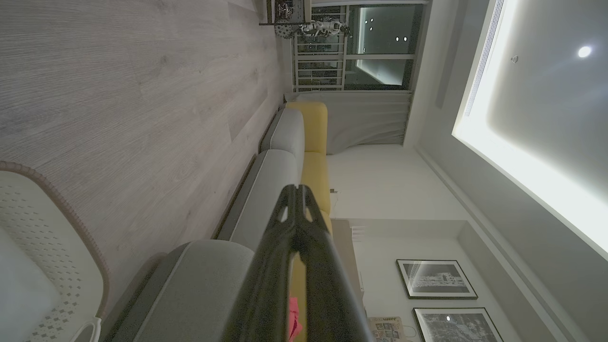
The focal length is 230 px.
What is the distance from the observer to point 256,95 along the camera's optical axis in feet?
6.715

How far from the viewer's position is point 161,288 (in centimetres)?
59.0

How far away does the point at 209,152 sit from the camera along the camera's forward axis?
3.756ft

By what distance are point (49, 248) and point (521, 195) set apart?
3248 millimetres

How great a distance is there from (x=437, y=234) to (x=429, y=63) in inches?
107.70

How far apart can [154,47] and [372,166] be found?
135.97 inches

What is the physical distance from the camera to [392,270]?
2372 mm

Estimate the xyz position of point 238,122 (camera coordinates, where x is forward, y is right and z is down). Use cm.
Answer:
(159.4, -43.4, -27.8)

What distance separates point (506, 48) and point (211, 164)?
3709 millimetres

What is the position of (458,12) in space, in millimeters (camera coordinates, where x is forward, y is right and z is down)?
(3377, 2364, -2274)

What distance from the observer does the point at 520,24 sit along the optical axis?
255.7 cm

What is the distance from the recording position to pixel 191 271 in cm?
63.6

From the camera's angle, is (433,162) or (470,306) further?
(433,162)

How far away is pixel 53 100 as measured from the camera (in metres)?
0.431

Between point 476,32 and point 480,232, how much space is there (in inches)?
105.13

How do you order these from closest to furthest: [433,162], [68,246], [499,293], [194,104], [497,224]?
[68,246]
[194,104]
[499,293]
[497,224]
[433,162]

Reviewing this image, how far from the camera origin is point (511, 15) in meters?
2.687

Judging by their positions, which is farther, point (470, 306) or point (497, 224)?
point (497, 224)

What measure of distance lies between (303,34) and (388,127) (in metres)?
2.157

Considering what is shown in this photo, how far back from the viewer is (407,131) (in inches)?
170.02

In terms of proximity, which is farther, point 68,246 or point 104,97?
point 104,97

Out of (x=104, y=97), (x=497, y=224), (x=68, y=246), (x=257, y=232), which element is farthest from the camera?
(x=497, y=224)

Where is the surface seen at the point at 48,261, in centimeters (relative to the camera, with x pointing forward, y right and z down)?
(35.0, -40.9, 16.0)
